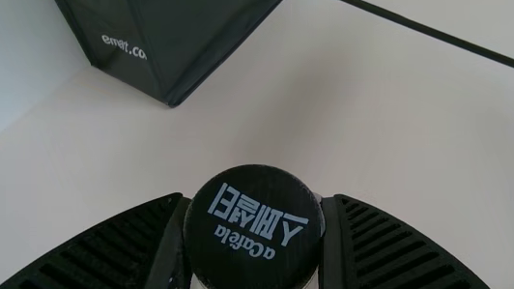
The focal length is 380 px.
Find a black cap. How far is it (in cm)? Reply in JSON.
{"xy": [255, 223], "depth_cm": 10.5}
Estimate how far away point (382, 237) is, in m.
0.100
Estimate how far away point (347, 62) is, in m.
0.469
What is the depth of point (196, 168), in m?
0.389
